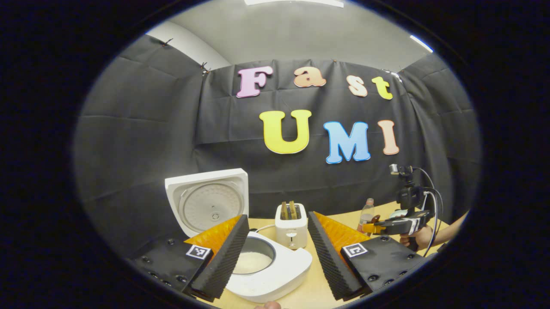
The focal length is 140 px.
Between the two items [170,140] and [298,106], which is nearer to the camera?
[170,140]

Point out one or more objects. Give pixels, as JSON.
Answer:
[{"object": "white rice cooker", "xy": [279, 274]}]

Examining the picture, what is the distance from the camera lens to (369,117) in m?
0.845

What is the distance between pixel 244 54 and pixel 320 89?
2.139m

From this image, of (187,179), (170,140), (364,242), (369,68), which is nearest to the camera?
(364,242)

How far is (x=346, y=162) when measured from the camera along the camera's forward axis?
882 millimetres

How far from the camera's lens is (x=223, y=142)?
93.3 cm

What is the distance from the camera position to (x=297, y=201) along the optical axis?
3.031ft

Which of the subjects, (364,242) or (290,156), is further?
(290,156)

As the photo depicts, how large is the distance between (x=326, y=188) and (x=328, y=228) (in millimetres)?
881

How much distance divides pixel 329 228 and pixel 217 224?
1.386ft

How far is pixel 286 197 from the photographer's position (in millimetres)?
926

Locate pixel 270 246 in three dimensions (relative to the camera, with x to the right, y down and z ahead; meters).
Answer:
(-0.017, 0.343, 0.363)

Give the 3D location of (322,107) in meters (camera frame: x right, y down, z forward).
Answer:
(0.336, -0.405, 0.894)

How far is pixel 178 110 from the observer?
0.764 meters

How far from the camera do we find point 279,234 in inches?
19.23

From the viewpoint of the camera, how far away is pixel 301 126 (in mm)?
901

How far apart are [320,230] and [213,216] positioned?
1.296 feet
